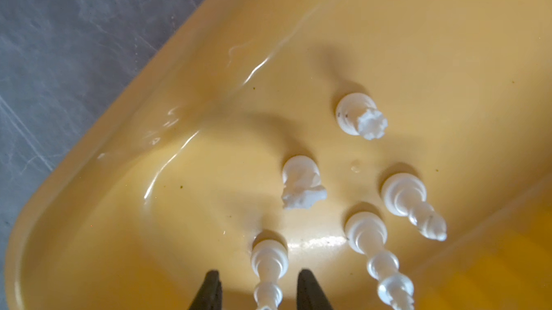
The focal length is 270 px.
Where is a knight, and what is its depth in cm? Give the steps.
Location: (301, 187)
Edge pixels: (283, 182), (321, 181)
Size in the image = √((321 − 283)² + (182 − 181)²) = 38 px
Real size ≈ 1.8 cm
Distance = focal length × real size ÷ size in the image = 270 × 1.8 ÷ 38 = 12.8 cm
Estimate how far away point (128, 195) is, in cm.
13.7
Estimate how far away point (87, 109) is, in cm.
14.2
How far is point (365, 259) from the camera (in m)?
0.144
